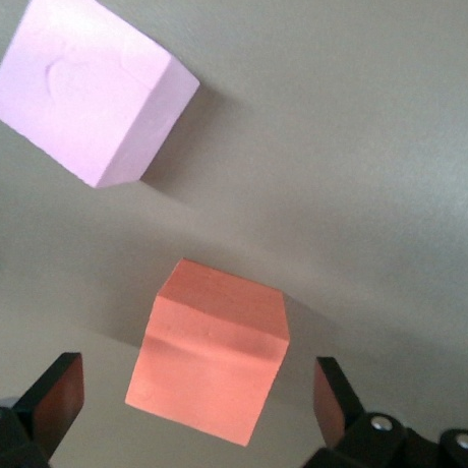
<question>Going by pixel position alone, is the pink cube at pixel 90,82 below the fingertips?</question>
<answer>No.</answer>
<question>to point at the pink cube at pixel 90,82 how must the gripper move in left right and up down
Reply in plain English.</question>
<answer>Getting the TCP in line with the pink cube at pixel 90,82 takes 4.3 cm left and 12.1 cm up.</answer>
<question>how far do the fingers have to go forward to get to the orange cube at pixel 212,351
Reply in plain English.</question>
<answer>Along where the gripper points, the separation between its tips and the orange cube at pixel 212,351 is 1.2 cm.</answer>
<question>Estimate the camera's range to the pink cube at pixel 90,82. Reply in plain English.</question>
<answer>The pink cube at pixel 90,82 is at a depth of 15.8 cm.</answer>
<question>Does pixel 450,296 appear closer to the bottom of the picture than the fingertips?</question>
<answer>No.</answer>
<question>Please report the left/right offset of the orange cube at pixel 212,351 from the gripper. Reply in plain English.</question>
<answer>The sideways correction needed to align the end effector with the orange cube at pixel 212,351 is 0.5 cm right.</answer>
